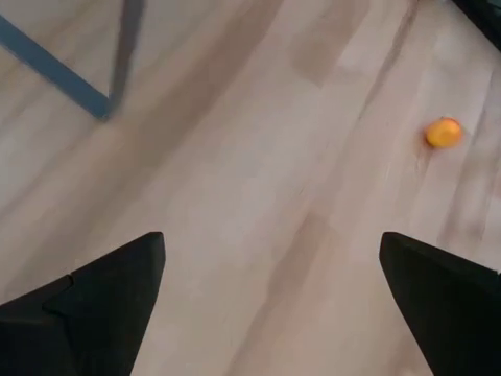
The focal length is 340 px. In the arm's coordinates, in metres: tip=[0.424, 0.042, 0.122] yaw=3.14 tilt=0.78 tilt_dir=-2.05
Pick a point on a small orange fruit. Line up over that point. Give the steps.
Small orange fruit: at (445, 130)
Spot straight below the gripper: (181, 278)
Gap right in the picture ≈ 0.244 m
Gap up in the picture ≈ 0.145 m
Picture right, in the arm's axes = (cos(yaw), sin(yaw)) = (cos(3.14), sin(3.14)) = (-1.000, 0.002)
Picture up, in the arm's axes = (-sin(yaw), cos(yaw)) = (-0.002, -1.000)
Move = gap right × picture right + gap up × picture up = 0.244 × (-1.000, 0.002) + 0.145 × (-0.002, -1.000) = (-0.244, -0.145) m
Goal = tip + move = (0.424, 0.042) + (-0.244, -0.145) = (0.180, -0.103) m
Distance to move = √((-0.244)² + (-0.145)²) = 0.284 m
Lined up before the move (within 0.02 m)? 0.284 ≥ 0.02, so no
